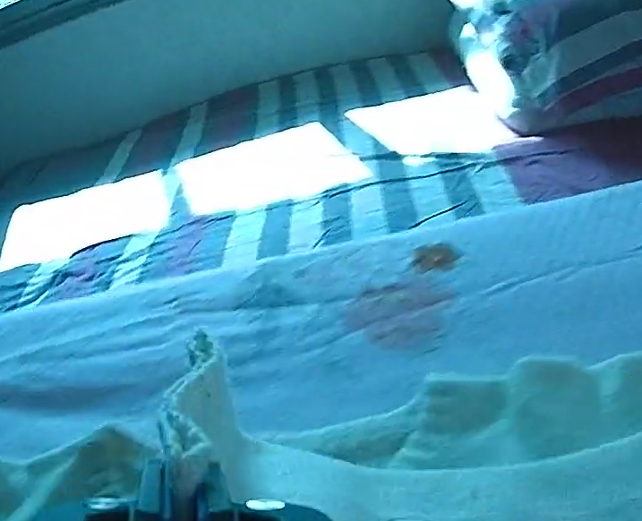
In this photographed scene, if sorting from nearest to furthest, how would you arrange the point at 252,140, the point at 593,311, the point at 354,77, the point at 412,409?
the point at 412,409 → the point at 593,311 → the point at 252,140 → the point at 354,77

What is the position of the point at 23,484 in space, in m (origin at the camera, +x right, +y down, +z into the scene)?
(-0.144, 0.111, 0.293)

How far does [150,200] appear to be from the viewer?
1345 millimetres

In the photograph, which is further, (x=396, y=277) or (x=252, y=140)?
(x=252, y=140)

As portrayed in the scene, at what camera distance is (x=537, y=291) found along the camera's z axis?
337mm

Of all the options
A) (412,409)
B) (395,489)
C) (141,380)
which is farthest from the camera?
(141,380)

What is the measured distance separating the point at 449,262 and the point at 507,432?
0.447ft

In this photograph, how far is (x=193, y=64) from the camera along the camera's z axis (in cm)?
181.6

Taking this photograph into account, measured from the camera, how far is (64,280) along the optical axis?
1.128 metres

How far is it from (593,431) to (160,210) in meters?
1.143

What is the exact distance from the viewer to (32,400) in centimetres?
35.3

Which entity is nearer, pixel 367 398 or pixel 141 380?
pixel 367 398

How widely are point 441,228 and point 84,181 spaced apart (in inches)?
54.16

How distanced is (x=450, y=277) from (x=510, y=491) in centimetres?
15.4

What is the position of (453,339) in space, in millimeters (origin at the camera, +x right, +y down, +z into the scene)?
(66, 38, 323)

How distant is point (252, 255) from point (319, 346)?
2.293ft

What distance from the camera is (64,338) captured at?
0.401 meters

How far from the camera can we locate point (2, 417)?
347mm

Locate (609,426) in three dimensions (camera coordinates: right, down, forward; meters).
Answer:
(0.118, 0.062, 0.244)

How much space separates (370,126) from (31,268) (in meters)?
0.750

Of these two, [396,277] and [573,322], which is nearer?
[573,322]

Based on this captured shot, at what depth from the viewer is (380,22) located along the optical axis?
177.9 cm

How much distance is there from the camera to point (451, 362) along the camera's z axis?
1.013 ft
